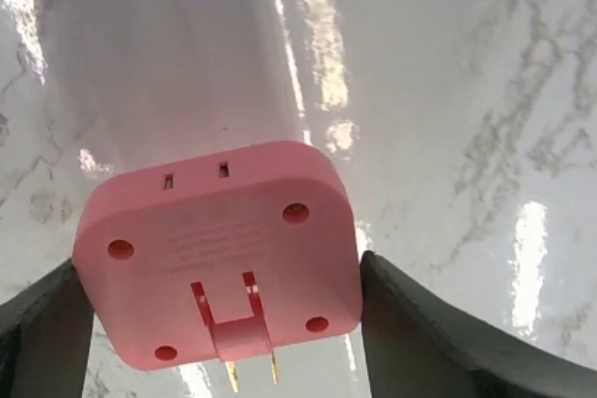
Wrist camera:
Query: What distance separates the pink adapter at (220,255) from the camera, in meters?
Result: 0.129
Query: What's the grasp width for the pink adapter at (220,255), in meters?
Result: 0.063
